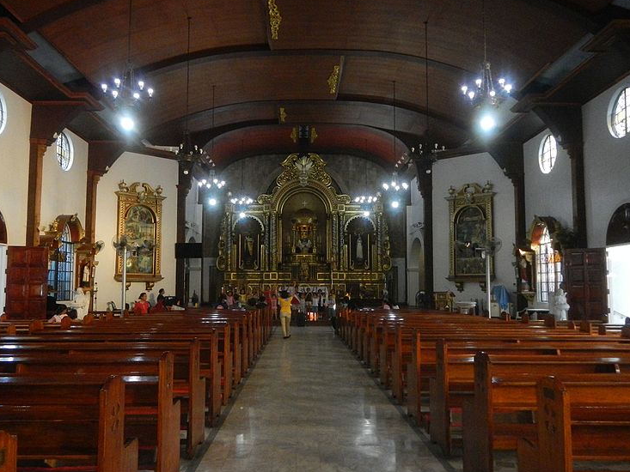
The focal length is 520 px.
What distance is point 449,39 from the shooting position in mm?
12116

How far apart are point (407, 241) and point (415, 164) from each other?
6.76m

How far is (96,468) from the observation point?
2.33 metres

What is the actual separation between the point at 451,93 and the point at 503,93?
6.31m

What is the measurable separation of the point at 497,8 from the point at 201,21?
6.28 metres

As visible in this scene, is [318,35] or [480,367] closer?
[480,367]

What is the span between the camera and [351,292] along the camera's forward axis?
79.7 ft

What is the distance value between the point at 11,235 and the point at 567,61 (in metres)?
12.7

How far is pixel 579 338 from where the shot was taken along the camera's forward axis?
5.68 m

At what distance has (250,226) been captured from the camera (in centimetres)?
2558

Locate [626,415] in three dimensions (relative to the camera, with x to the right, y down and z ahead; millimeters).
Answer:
(1738, 1007, 2908)

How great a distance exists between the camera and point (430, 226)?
63.6ft

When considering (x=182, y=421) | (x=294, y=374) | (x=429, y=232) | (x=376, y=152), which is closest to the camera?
(x=182, y=421)

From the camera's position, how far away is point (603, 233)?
11873mm

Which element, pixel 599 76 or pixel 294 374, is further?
pixel 599 76

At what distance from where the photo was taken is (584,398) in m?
2.65

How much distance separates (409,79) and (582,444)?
1368 cm

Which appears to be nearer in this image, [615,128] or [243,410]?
[243,410]

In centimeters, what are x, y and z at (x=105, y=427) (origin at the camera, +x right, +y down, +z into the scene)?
(-94, 86, 229)

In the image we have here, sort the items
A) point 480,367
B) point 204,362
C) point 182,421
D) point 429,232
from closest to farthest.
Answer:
point 480,367, point 182,421, point 204,362, point 429,232

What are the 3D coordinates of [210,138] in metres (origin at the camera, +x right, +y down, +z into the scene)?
(-4.12, -3.83, 20.30)

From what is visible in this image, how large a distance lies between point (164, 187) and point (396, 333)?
1402cm

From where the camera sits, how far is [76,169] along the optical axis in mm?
15067
